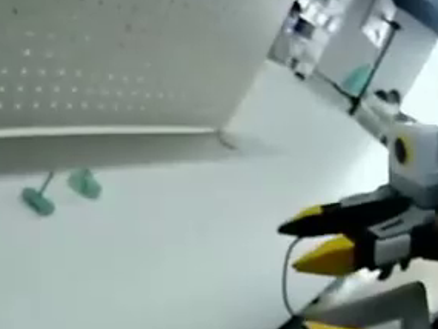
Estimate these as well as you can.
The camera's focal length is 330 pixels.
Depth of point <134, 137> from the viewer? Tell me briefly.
Looking through the camera, point <134, 137> is about 20.8in away.
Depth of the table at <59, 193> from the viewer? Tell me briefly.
Looking through the camera, the table at <59, 193> is about 13.8in away.
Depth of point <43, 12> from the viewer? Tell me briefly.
Looking through the camera, point <43, 12> is about 12.0in away.
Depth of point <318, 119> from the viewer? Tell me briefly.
Looking through the camera, point <318, 119> is about 53.1in away.
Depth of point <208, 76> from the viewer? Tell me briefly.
Looking through the camera, point <208, 76> is about 22.4in away.
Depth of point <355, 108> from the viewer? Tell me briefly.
Looking through the camera, point <355, 108> is about 86.2in away.
